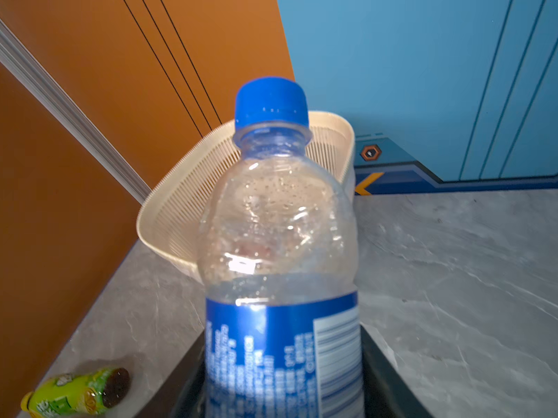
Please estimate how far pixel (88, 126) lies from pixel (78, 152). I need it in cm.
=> Approximately 7.3 cm
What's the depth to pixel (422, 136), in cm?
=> Approximately 47.2 cm
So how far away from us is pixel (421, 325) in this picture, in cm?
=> Approximately 38.8 cm
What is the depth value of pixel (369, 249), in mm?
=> Approximately 501 mm
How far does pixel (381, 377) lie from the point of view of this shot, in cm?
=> Approximately 6.6 cm
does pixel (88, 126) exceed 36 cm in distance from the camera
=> Yes
